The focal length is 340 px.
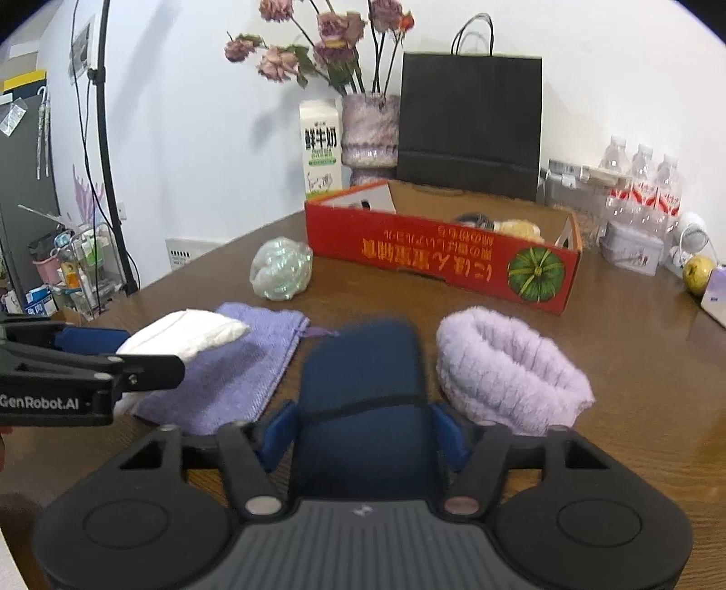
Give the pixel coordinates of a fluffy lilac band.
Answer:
(508, 372)

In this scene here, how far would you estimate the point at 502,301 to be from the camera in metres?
0.33

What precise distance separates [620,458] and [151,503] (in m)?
0.24

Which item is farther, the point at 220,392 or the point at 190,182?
the point at 190,182

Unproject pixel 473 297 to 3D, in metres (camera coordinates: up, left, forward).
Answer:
(0.031, -0.112, 0.334)

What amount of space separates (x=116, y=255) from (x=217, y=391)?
163.7 cm

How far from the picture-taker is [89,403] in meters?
0.09

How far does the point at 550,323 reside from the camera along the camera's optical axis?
0.956ft

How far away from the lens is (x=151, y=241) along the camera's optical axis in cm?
117.9

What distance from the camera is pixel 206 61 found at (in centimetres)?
68.3

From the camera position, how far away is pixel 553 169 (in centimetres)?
48.6

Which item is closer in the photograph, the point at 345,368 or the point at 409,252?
the point at 345,368

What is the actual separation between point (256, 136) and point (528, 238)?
754mm

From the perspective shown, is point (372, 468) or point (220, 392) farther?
point (220, 392)

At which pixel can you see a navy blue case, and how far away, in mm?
[363,363], 145 mm

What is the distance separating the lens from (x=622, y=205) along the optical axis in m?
0.46

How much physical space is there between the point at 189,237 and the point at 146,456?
1.20 metres

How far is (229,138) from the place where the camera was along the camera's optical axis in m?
0.80

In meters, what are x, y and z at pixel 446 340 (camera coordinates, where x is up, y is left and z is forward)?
(-0.007, -0.046, 0.186)
